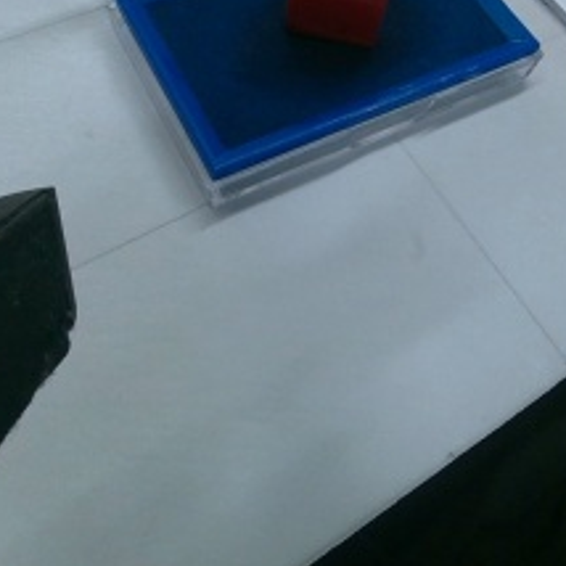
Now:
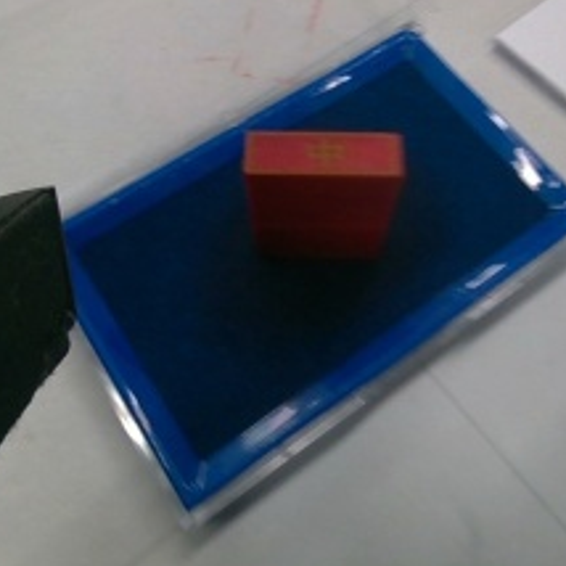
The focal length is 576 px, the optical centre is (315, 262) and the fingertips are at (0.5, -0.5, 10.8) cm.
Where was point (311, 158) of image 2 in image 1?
out of view
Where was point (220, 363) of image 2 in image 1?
[249, 92]
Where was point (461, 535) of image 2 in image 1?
[409, 247]
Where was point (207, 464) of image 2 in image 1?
[232, 151]
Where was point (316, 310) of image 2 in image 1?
[325, 72]
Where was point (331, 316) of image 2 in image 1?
[336, 77]
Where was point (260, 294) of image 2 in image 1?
[284, 55]
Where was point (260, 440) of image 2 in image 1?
[274, 146]
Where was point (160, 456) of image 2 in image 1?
[196, 141]
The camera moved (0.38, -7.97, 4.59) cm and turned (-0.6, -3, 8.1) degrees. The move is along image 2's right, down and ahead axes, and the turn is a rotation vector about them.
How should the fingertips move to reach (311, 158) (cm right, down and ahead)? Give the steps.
Match in image 1: out of view, so can't triangulate
Depth by eye ~ 12.5 cm
Right of the camera = (x - centre x) * depth / focal length = (311 - 315) * 12.5 / 576 = -0.1 cm
Down from the camera = (y - centre y) * depth / focal length = (158 - 262) * 12.5 / 576 = -2.3 cm
From the fingertips = (right, down, depth) - fingertips = (-0.1, -2.3, 12.5) - (0.5, -0.5, 10.8) = (-0.6, -1.8, 1.7) cm
If I closed now, would that point be between the fingertips? no
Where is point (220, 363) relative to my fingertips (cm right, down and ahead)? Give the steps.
Match in image 1: (249, 92)
Lens distortion: small
With the camera's turn undone = (249, 92) rotated by (0.6, 3, -8.1) degrees = (256, 95)
Shift in y = 95 - 363 = -268 px
Pixels from centre = 95 - 262 = -167 px
Depth = (focal length * move down - pixels from centre * move ahead) / shift = (576 * (-7.97) - (-167) * 4.59) / (-268) = (-4590.72 - (-766.53)) / (-268) = -3824.19 / (-268) = 14.3 cm
Right of the camera = (x - centre x) * depth / focal length = (220 - 315) * 14.3 / 576 = -2.4 cm
Down from the camera = (y - centre y) * depth / focal length = (363 - 262) * 14.3 / 576 = 2.5 cm
From the fingertips = (right, down, depth) - fingertips = (-2.4, 2.5, 14.3) - (0.5, -0.5, 10.8) = (-2.9, 3.0, 3.5) cm
If I closed now, would that point be between the fingertips? no
